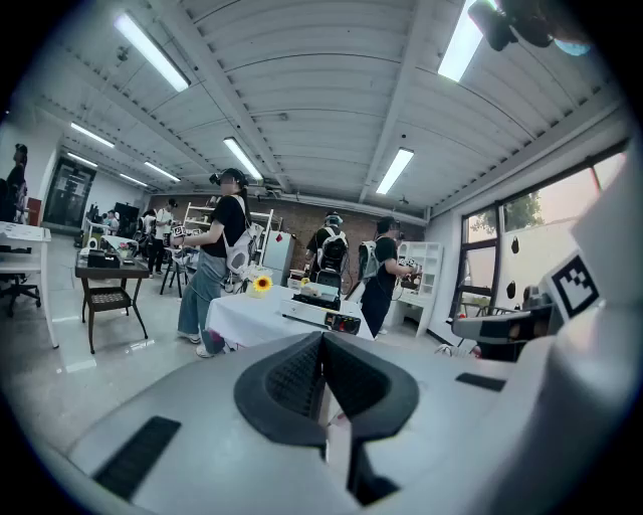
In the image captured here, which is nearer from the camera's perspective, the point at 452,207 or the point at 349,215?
the point at 452,207

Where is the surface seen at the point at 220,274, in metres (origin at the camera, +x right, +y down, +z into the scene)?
(-0.747, 0.124, 1.006)

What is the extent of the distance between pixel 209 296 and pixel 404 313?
390.2cm

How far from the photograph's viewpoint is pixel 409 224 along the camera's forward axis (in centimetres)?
376.4

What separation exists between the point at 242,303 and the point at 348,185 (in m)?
3.48

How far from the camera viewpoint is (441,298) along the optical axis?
2622mm

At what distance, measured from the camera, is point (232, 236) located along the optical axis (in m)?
1.01

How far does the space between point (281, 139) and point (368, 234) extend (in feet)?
9.49

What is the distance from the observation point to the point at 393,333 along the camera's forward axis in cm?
267.1

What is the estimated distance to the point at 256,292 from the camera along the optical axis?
0.77 meters

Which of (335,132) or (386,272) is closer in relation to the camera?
(386,272)

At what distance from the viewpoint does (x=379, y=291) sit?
139.6 cm

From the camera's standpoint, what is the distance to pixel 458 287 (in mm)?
2404

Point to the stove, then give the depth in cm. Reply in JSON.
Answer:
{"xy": [325, 312], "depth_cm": 58.3}

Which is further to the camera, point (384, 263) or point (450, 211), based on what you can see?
point (450, 211)

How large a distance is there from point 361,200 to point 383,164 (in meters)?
1.23

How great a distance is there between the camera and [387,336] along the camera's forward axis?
251.8 cm

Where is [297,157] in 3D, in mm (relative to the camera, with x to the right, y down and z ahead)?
(-456, -1990, 2674)
